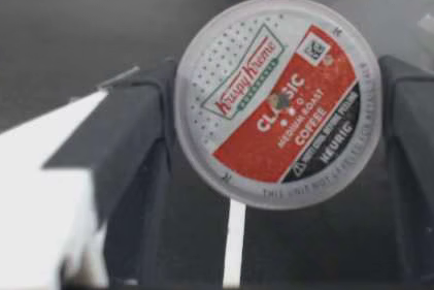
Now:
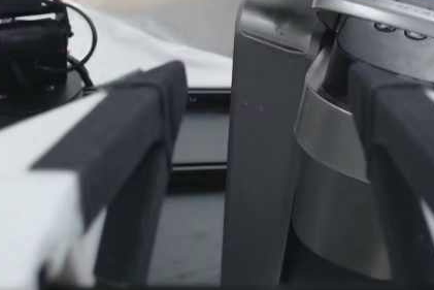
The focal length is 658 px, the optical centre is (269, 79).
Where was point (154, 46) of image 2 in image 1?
out of view
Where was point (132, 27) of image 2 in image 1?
out of view
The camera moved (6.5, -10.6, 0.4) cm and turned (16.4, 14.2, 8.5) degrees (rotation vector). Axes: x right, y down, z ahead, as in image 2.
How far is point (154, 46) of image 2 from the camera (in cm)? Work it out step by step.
Same point in image 1: out of view, so can't triangulate
Estimated depth ≈ 101.0 cm
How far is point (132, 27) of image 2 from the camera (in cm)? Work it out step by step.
Same point in image 1: out of view, so can't triangulate
Estimated depth ≈ 105.2 cm
